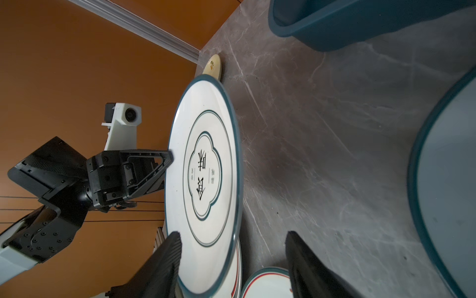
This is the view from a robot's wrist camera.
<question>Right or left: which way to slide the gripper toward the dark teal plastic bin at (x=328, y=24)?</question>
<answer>To grasp the dark teal plastic bin at (x=328, y=24), the jaws have to slide right.</answer>
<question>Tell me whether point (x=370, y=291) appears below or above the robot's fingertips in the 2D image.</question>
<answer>Point (x=370, y=291) appears below the robot's fingertips in the 2D image.</answer>
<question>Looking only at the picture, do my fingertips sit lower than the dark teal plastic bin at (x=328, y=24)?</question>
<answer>Yes.</answer>
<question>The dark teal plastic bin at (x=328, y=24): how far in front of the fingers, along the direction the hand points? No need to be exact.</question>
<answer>The fingertips would come level with the dark teal plastic bin at (x=328, y=24) after a forward move of 4 inches.</answer>
